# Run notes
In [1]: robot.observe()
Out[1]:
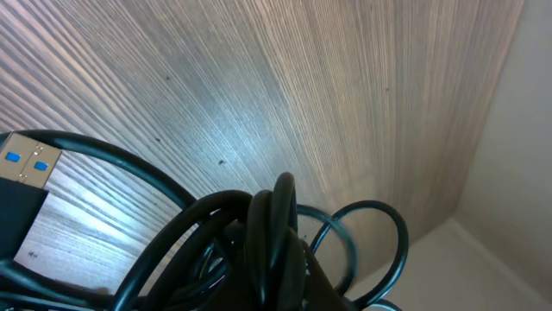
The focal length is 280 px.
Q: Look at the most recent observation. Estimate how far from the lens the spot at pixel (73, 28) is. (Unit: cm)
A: 19.3
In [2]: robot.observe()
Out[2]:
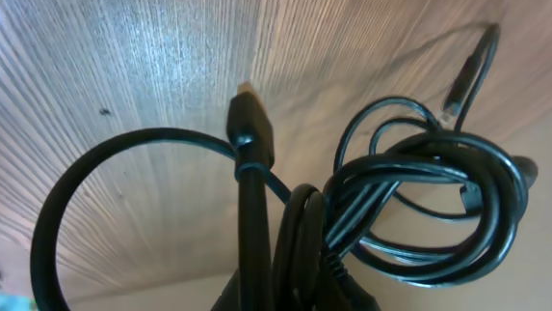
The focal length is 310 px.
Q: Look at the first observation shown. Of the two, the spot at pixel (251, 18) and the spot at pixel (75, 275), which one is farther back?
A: spot at pixel (75, 275)
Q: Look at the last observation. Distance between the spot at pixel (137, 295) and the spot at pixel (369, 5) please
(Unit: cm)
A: 91.5
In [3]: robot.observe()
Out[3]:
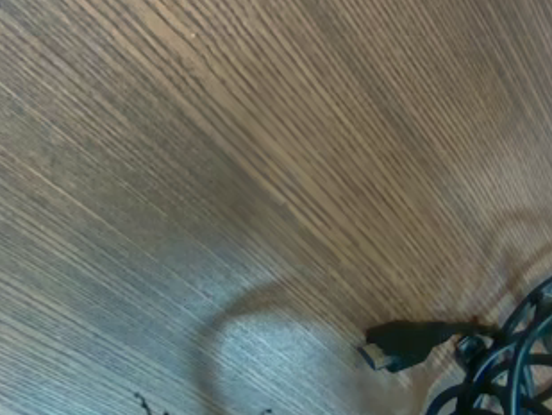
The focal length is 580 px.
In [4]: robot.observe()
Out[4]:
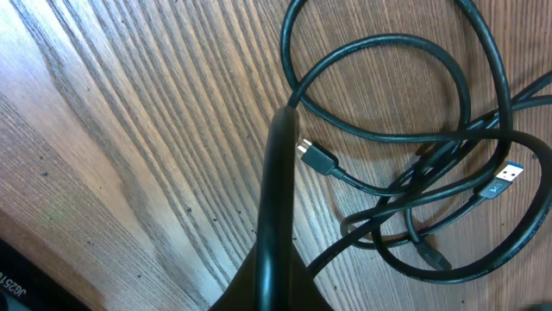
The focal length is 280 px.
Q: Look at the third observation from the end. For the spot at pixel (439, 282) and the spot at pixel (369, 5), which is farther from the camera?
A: spot at pixel (369, 5)
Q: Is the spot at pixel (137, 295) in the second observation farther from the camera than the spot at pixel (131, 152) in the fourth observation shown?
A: Yes
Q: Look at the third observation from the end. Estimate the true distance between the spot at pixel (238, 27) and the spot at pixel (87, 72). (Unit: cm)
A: 9.6
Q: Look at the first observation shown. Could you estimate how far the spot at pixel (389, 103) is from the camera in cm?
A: 40.7
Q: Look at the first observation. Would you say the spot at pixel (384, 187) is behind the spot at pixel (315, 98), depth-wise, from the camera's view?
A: Yes
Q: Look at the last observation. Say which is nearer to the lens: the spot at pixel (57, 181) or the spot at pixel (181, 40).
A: spot at pixel (181, 40)
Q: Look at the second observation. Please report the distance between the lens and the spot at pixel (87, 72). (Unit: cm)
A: 19.1
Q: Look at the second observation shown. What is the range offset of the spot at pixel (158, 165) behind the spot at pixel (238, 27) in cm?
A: 11.5
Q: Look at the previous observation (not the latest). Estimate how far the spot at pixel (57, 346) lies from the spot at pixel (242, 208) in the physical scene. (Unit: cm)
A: 8.4
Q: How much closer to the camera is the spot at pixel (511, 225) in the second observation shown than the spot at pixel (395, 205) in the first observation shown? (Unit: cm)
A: 54.2
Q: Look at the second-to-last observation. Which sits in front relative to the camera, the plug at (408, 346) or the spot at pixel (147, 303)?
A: spot at pixel (147, 303)
